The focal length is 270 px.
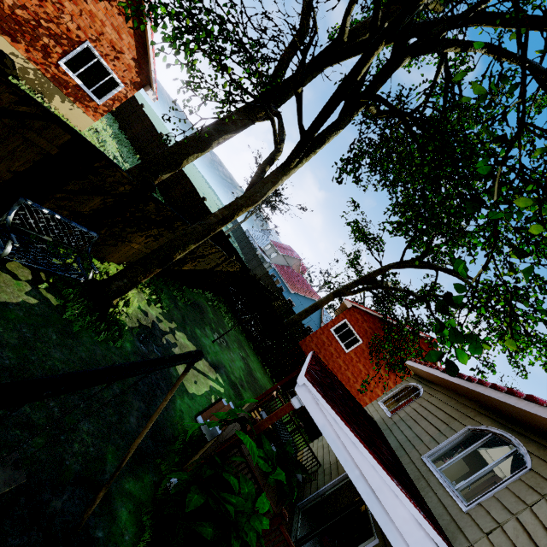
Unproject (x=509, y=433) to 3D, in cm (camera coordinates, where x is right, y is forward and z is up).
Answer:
(468, 541, -317)

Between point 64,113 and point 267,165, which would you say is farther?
point 64,113

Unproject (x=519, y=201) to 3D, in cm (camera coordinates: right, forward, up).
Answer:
(162, 180, 48)

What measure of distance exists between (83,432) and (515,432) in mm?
7770

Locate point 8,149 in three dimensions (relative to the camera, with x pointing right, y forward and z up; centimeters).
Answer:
(-409, 421, 192)

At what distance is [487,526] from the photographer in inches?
160

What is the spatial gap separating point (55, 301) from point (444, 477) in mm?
8385

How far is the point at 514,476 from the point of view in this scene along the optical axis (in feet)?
14.8

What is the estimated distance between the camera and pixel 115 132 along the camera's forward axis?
18188 mm

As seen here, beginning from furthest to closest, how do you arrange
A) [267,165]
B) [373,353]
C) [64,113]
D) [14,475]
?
[373,353] > [64,113] > [267,165] > [14,475]

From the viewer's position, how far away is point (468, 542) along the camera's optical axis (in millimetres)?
4035

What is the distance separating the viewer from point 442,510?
4789mm

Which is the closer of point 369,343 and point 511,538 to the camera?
point 511,538

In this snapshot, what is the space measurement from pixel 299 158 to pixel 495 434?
7272mm

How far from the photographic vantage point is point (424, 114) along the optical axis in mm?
7457

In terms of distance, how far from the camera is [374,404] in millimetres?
11250

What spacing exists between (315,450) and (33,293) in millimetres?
10618

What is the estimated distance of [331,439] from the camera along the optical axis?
4.60 metres

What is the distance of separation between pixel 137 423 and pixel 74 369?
1521 mm

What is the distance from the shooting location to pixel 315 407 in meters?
4.74

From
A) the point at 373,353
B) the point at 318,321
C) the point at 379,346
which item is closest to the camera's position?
the point at 379,346

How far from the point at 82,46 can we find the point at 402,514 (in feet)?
53.8

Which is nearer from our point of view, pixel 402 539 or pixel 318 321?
pixel 402 539
